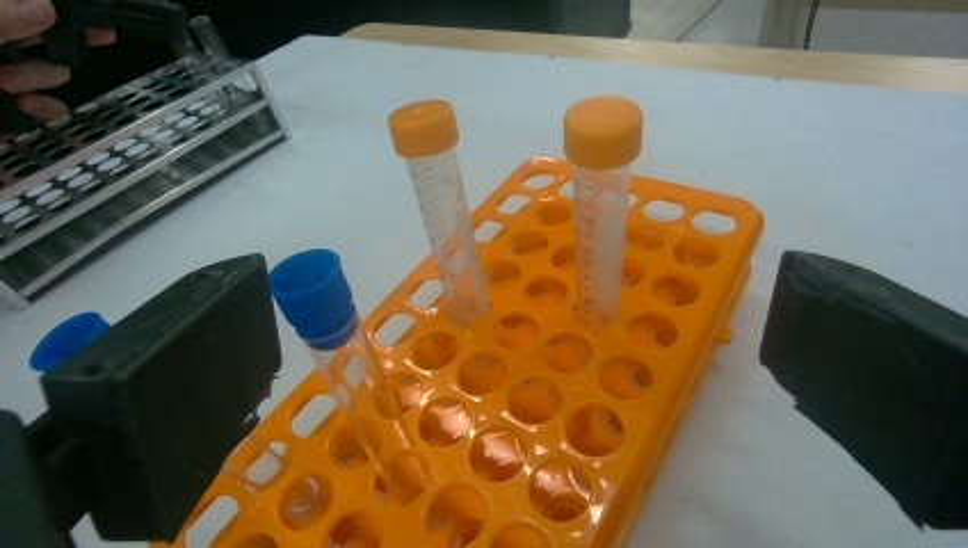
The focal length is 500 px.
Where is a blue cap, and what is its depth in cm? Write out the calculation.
Position in the image: (307, 279)
Edges: (298, 253), (332, 348)
Apparent size = sqrt((332 - 298)**2 + (348 - 253)**2) = 101 px
Actual size ~ 2.3 cm
Distance from the camera = focal length * actual size / apparent size = 500 * 2.3 / 101 = 11.4 cm
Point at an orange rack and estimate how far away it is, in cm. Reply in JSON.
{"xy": [546, 400], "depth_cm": 17.3}
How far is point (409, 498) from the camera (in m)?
0.153
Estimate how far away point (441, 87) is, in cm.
48.2
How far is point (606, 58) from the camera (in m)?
0.508
